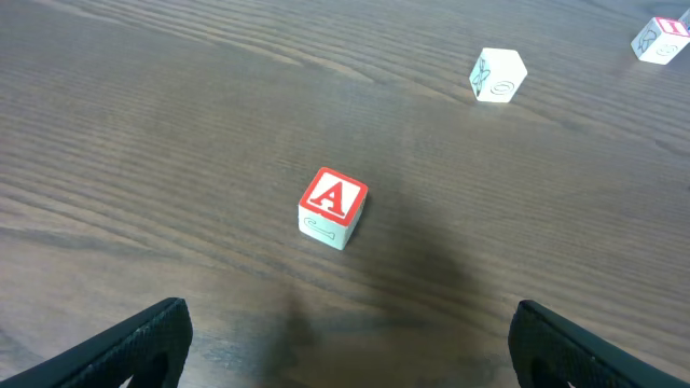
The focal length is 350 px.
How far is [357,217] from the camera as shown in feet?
0.673

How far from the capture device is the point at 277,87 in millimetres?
274

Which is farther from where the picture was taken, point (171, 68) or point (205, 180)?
point (171, 68)

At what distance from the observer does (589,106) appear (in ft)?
0.997

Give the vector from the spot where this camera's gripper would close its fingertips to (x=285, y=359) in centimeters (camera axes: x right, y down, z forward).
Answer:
(-3.0, 4.8, 7.8)

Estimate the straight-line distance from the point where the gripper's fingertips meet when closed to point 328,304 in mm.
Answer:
98

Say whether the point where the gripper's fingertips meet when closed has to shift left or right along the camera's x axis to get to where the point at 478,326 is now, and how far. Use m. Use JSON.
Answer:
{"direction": "right", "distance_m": 0.073}

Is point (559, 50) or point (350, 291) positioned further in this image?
point (559, 50)

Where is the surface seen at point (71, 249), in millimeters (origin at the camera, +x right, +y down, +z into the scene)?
(-151, 30, 190)

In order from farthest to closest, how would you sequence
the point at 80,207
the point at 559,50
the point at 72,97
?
the point at 559,50 → the point at 72,97 → the point at 80,207

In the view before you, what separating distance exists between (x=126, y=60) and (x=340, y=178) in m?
0.209

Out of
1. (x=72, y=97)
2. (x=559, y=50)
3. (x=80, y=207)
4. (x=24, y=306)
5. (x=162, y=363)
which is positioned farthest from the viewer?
(x=559, y=50)

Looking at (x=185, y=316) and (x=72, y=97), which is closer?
(x=185, y=316)

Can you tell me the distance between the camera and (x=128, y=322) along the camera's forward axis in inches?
3.00

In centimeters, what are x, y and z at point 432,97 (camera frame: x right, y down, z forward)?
(7.0, -8.0, 28.8)

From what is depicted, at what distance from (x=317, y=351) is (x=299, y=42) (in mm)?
252

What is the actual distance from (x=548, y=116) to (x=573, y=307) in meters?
0.161

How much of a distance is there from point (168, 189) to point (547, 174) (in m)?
0.261

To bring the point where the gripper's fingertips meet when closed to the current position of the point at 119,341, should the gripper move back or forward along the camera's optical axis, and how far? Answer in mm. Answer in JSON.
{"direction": "back", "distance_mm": 27}

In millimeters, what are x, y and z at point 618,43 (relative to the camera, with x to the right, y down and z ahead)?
(285, -160, 365)

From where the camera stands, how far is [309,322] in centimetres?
18.3

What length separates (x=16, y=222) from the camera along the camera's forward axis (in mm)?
194

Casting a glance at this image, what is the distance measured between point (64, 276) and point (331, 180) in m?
0.150

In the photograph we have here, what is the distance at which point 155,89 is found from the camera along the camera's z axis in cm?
25.9

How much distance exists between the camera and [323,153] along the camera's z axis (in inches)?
9.62

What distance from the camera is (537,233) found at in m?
0.229

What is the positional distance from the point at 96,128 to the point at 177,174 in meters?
0.070
